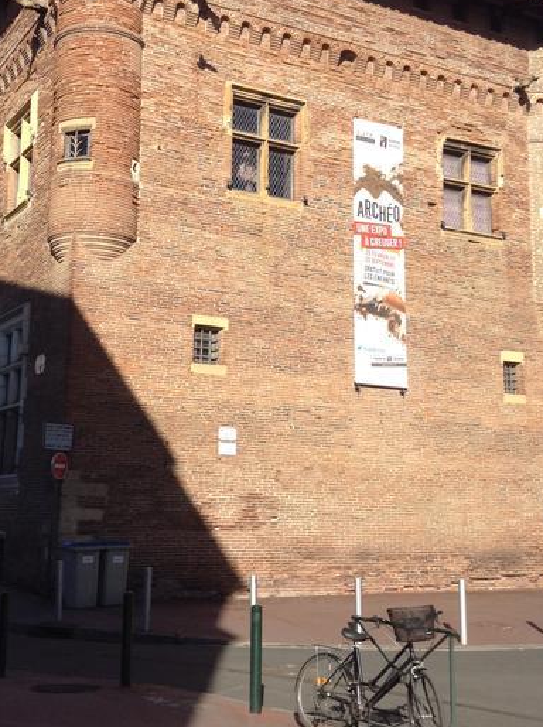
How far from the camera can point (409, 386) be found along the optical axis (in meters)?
21.0

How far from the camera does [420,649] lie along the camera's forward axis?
14.3 m

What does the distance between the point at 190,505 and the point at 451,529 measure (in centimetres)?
608

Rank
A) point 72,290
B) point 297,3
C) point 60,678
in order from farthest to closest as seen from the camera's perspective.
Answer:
point 297,3 > point 72,290 > point 60,678

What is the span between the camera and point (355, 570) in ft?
64.8

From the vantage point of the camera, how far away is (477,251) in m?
22.7

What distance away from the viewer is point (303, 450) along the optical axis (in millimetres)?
19486

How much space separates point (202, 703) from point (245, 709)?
0.45 m

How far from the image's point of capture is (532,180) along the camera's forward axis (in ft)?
77.9

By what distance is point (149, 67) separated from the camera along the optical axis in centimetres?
1877

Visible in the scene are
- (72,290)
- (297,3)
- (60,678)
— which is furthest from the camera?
(297,3)

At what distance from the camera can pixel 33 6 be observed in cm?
1899

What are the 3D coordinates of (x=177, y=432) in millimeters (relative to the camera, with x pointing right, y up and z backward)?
(-1684, -1222, -18085)

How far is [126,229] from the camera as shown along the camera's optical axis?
1785 centimetres

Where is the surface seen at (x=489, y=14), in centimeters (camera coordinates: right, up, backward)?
(513, 818, -2349)

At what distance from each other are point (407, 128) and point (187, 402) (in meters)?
8.33

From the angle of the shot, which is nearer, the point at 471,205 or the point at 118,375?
the point at 118,375

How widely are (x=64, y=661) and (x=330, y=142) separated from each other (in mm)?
12643

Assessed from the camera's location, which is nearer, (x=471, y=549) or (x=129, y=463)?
(x=129, y=463)

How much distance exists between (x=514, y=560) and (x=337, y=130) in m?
9.83

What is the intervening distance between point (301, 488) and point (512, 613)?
430 cm

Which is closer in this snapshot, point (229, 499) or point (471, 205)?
point (229, 499)

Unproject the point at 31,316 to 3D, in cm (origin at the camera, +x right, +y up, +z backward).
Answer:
(-461, 91, -1917)
